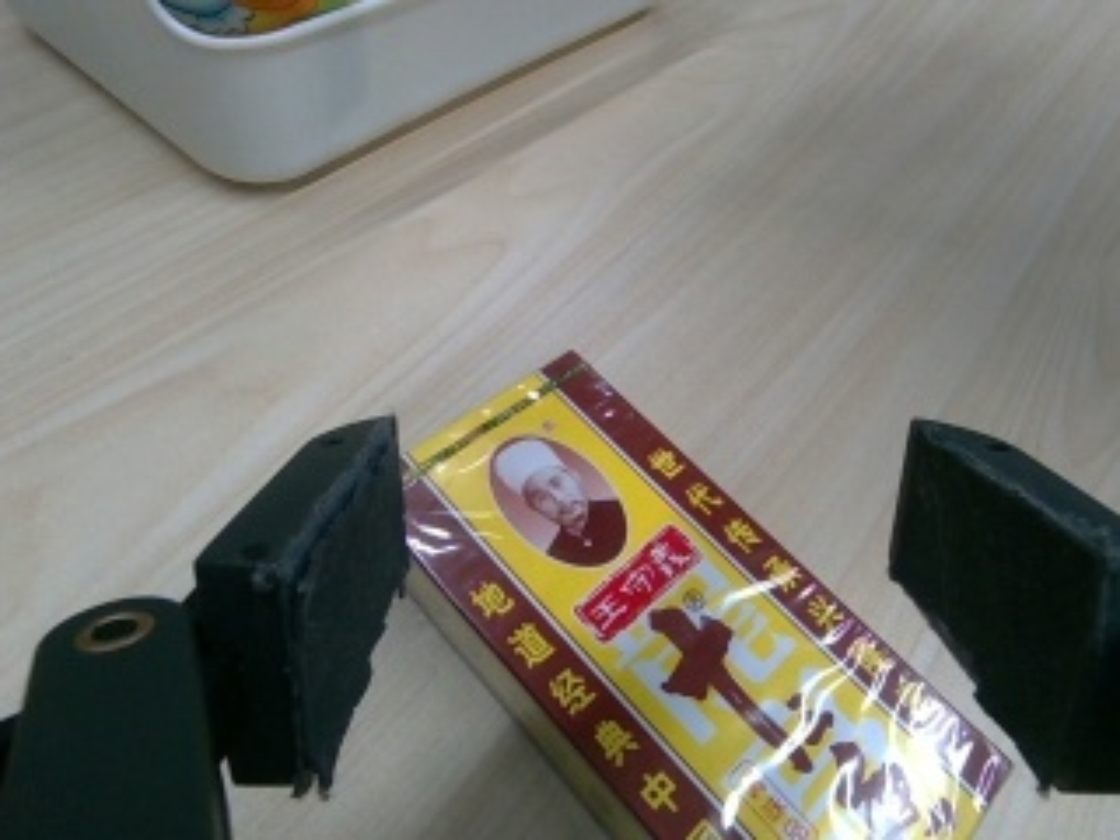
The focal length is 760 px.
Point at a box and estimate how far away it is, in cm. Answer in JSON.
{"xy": [729, 715], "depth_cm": 13.4}
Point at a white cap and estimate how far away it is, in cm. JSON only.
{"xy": [526, 456], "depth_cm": 15.8}
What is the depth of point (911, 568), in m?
0.10
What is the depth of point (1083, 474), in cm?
21.3
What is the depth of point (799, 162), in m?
0.28
